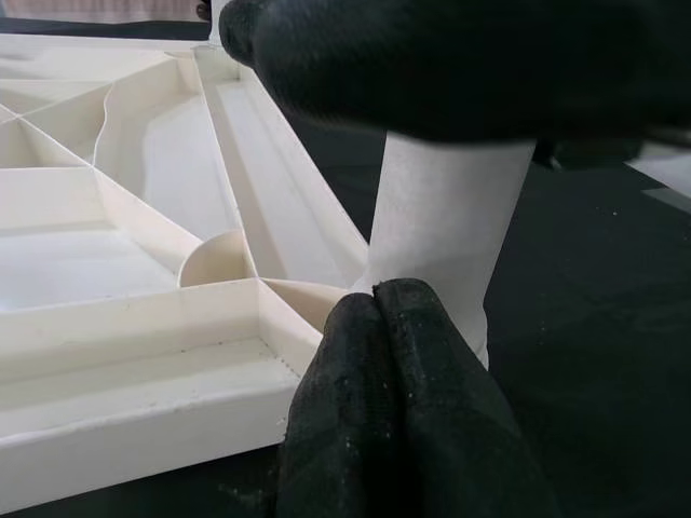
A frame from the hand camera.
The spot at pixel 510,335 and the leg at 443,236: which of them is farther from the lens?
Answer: The spot at pixel 510,335
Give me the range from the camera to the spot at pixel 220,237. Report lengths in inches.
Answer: Around 7.4 in
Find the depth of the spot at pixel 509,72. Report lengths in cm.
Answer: Around 6.1 cm
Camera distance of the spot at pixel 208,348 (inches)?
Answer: Around 6.7 in
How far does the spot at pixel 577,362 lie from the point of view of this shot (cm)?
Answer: Around 21.8 cm
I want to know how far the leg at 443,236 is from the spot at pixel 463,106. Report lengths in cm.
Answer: Around 4.4 cm
